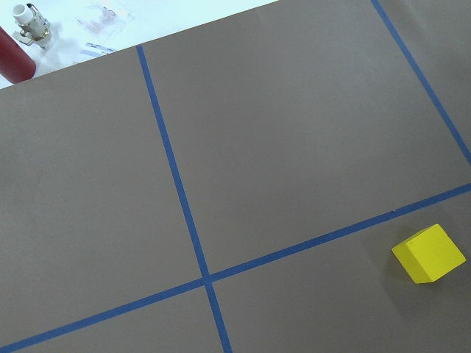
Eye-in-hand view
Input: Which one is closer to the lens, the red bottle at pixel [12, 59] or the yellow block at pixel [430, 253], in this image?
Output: the yellow block
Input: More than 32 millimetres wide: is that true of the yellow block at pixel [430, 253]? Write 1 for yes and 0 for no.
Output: 1
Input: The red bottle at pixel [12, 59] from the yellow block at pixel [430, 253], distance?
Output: 71.9 centimetres
